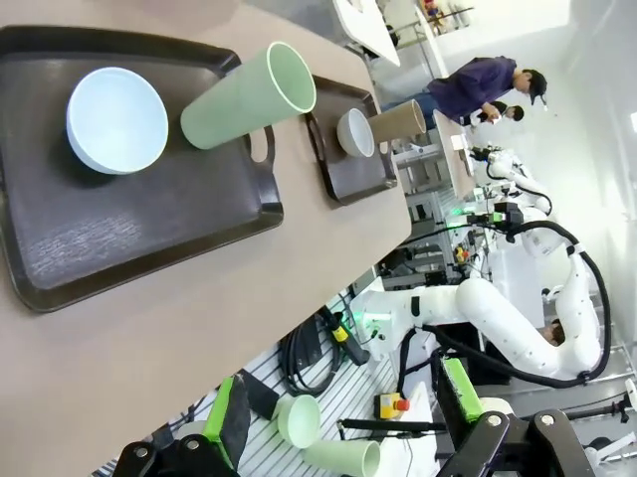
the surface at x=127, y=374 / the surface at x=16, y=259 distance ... 17 cm
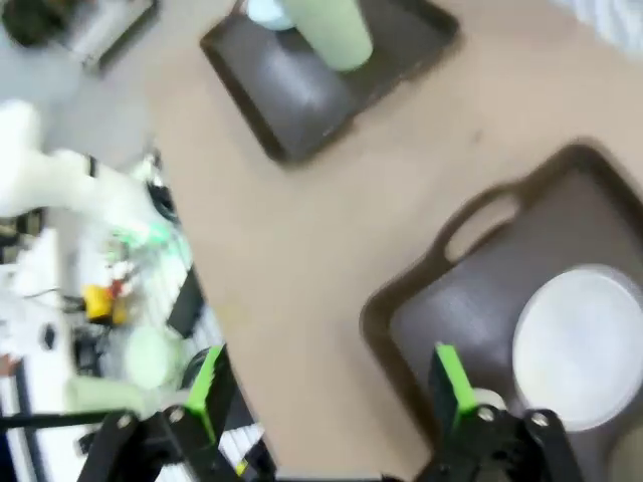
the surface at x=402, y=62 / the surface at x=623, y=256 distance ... 32 cm
